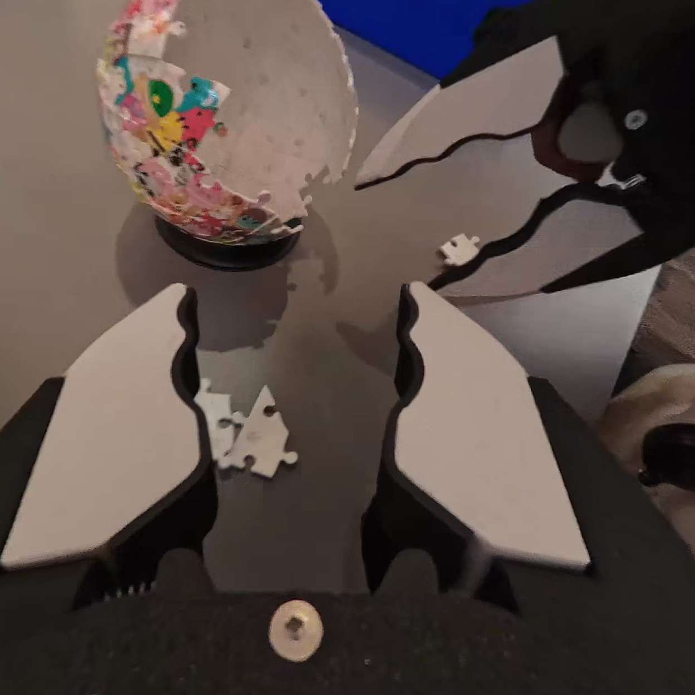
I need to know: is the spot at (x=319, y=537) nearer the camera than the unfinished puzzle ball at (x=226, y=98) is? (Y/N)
N
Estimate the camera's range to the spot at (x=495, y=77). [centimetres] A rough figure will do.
approximately 17 cm
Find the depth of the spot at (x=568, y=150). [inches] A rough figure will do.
approximately 8 in
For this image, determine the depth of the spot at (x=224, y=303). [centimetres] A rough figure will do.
approximately 24 cm
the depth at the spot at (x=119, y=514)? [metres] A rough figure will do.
approximately 0.06 m
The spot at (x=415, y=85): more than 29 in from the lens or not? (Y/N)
N
